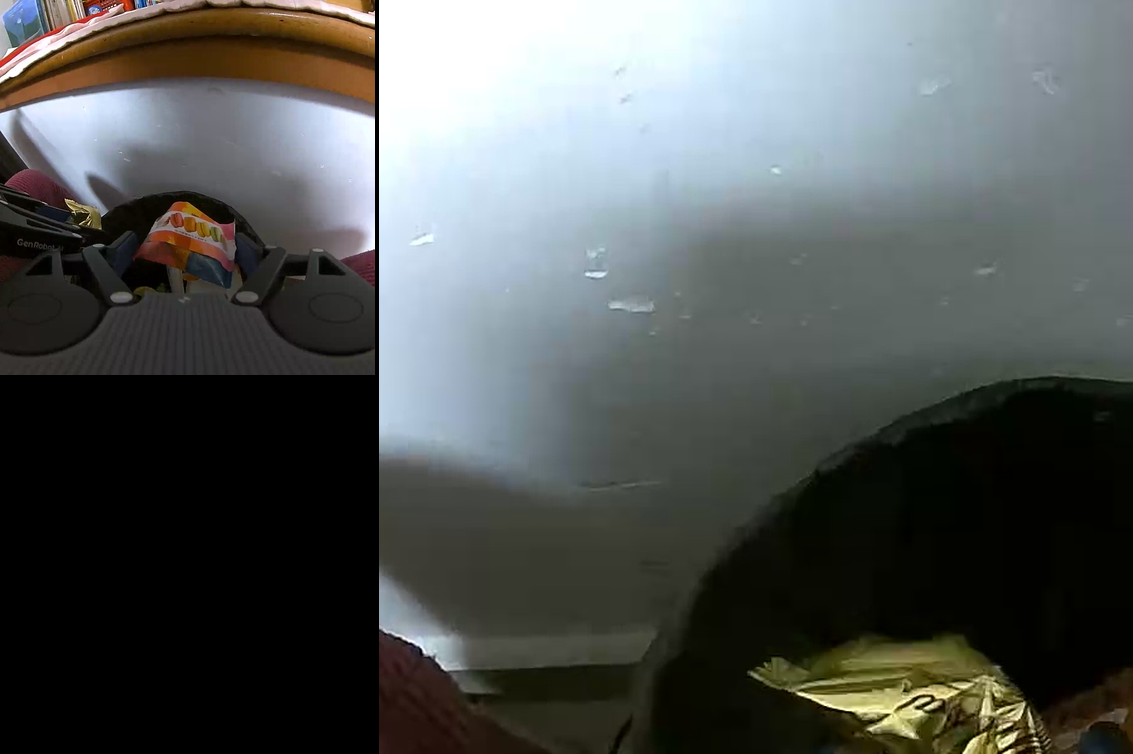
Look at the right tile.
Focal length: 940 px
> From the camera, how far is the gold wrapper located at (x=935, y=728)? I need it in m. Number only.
0.137
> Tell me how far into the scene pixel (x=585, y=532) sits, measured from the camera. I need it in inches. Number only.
17.4
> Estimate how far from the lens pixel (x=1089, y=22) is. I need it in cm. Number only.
20.9
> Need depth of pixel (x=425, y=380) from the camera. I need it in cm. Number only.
33.9
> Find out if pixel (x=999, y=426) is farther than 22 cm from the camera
yes
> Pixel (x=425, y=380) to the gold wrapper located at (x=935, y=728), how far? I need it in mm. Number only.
258
